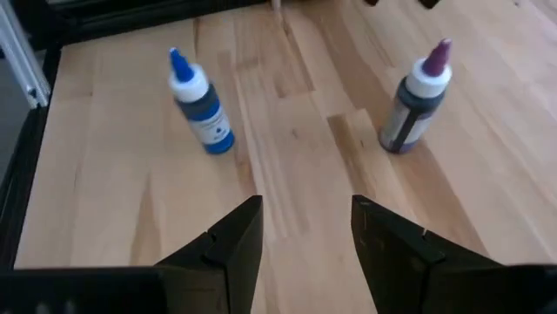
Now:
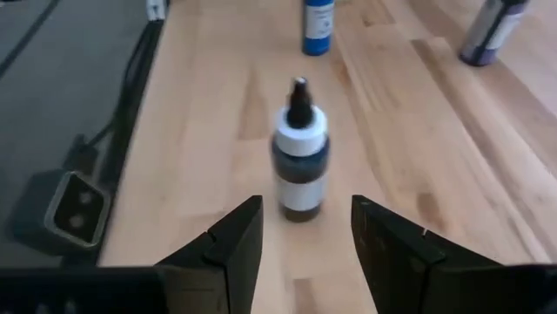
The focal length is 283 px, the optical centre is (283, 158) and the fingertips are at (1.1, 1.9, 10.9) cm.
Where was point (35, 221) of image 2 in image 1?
out of view
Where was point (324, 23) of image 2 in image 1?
[215, 130]
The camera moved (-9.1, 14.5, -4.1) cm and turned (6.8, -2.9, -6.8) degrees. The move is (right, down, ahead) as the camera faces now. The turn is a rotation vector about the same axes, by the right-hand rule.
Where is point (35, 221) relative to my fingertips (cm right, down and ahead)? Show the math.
Match in image 1: out of view, so can't triangulate
Depth ≈ 16.8 cm
Right of the camera ≈ -15.0 cm
Down from the camera ≈ 3.8 cm
Offset = (right, down, depth) - fingertips = (-15.0, 3.8, 16.8) - (1.1, 1.9, 10.9) = (-16.1, 1.9, 5.9) cm
Would closing now pinch that exact spot? no
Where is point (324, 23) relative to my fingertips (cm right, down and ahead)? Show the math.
Match in image 1: (215, 130)
Lens distortion: small
Corrected for the turn = (215, 130) rotated by (-6.8, 2.9, 6.8) degrees = (232, 157)
Parallax in y = 157 - 23 = 134 px
Pixels from centre = 157 - 158 = -1 px
Depth = (focal length * move down - pixels from centre * move ahead) / parallax = (283 * 14.5 - (-1) * (-4.1)) / 134 = (4103.5 - 4.1) / 134 = 4099.4 / 134 = 30.6 cm
Right of the camera = (x - centre x) * depth / focal length = (324 - 283) * 30.6 / 283 = 4.4 cm
Down from the camera = (y - centre y) * depth / focal length = (23 - 158) * 30.6 / 283 = -14.6 cm
Offset = (right, down, depth) - fingertips = (4.4, -14.6, 30.6) - (1.1, 1.9, 10.9) = (3.3, -16.5, 19.7) cm
Would closing now pinch that exact spot? no
